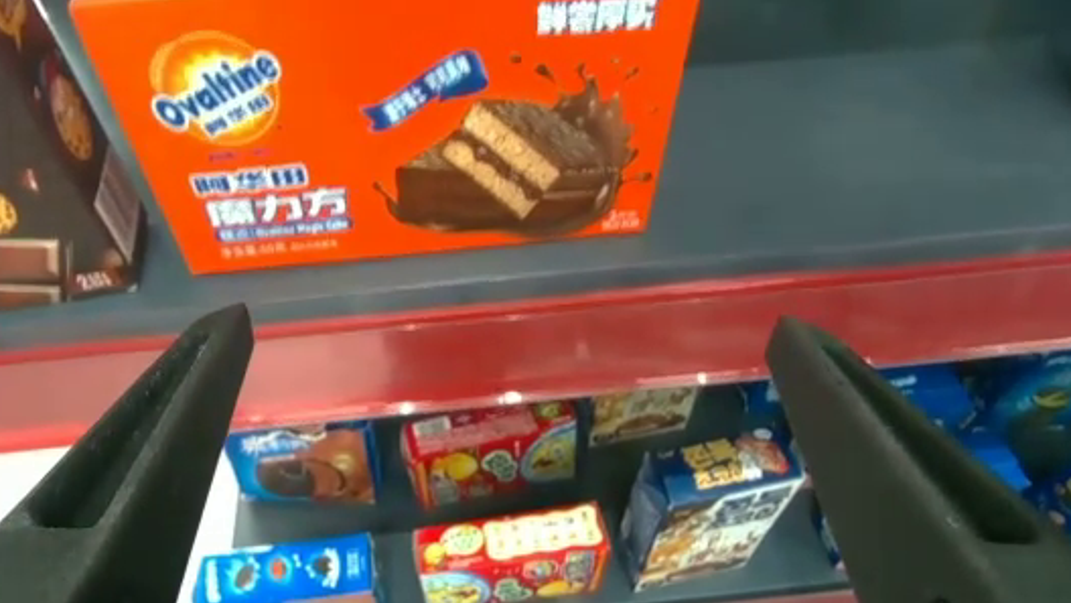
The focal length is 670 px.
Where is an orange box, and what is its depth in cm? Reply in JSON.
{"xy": [396, 126], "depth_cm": 14.8}
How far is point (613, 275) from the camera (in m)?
0.180
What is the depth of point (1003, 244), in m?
0.199
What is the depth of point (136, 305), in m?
0.175
